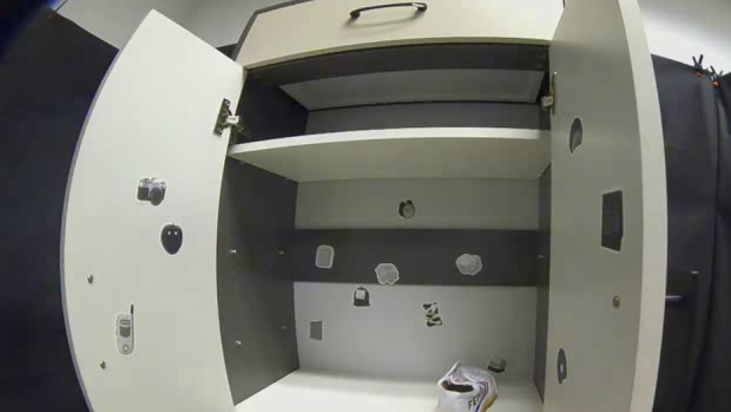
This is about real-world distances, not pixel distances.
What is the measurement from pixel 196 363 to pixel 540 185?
0.659 meters

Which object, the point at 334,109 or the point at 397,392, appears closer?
the point at 397,392

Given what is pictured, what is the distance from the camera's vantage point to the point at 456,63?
553 mm

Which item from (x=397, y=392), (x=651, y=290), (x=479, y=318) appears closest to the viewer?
(x=651, y=290)

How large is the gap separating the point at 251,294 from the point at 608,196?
1.932 feet

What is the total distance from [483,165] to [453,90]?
0.188 m

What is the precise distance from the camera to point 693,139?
0.845 m

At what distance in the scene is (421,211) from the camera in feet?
2.486

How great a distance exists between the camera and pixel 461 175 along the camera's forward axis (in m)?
0.704

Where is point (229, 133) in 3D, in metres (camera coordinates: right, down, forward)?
(-0.216, -0.129, 0.553)

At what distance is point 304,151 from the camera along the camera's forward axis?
582 mm

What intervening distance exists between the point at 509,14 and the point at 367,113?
1.297 ft

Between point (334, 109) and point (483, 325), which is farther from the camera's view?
point (334, 109)

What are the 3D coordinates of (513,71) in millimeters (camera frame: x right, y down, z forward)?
(219, -260, 557)

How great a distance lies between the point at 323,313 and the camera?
2.544 feet

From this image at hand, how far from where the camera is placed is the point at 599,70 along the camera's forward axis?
0.235m

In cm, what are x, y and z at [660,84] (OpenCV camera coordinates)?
(89.0, -51.7, 90.9)

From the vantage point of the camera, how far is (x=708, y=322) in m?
0.730

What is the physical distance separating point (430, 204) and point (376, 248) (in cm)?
14.8

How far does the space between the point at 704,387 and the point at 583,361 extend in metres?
1.030

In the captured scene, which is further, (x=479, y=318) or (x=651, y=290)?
(x=479, y=318)

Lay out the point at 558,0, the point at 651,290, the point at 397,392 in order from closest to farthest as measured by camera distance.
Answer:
the point at 651,290 < the point at 558,0 < the point at 397,392

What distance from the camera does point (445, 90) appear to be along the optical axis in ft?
2.231
